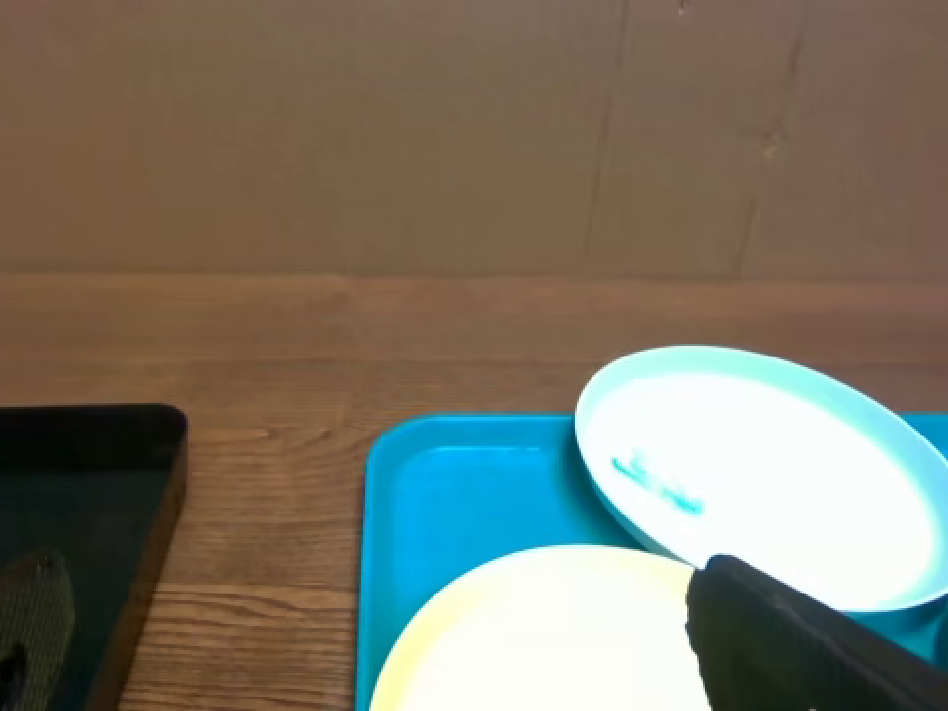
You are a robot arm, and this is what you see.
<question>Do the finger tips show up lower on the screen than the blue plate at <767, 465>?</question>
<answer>Yes.</answer>
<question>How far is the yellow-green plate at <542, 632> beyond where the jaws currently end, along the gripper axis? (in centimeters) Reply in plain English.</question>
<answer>12.4 cm in the pointing direction.</answer>
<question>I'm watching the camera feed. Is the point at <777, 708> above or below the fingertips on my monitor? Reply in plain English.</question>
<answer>In the image, the point at <777, 708> is below the fingertips.</answer>
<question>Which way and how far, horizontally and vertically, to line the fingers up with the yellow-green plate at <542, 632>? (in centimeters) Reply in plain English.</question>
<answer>Shift 6.8 cm right and 15.4 cm down.</answer>
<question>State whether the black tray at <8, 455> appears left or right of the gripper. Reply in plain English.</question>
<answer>I'm going with left.</answer>
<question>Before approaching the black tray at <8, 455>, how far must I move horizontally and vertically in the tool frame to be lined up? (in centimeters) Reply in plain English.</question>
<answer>To center the black tray at <8, 455> on the tool axis, the gripper moves 21.3 cm left and 13.7 cm down.</answer>
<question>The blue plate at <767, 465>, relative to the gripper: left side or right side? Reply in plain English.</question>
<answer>That's right.</answer>
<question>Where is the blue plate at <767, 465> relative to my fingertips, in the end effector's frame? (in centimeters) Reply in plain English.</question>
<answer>It's 21.6 cm right, 14.0 cm down and 22.5 cm forward.</answer>
